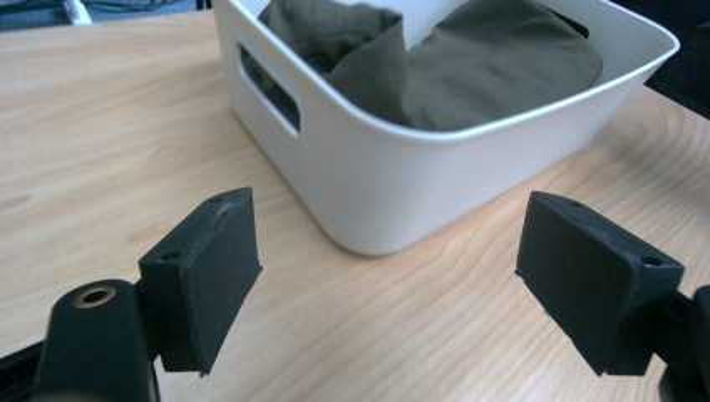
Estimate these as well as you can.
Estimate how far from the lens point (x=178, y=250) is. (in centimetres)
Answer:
Its depth is about 6.9 cm.
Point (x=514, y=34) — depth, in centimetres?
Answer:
Approximately 30.6 cm.
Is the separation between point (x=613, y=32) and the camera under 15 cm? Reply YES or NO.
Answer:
NO
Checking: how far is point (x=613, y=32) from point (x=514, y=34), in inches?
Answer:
Roughly 2.8 in.
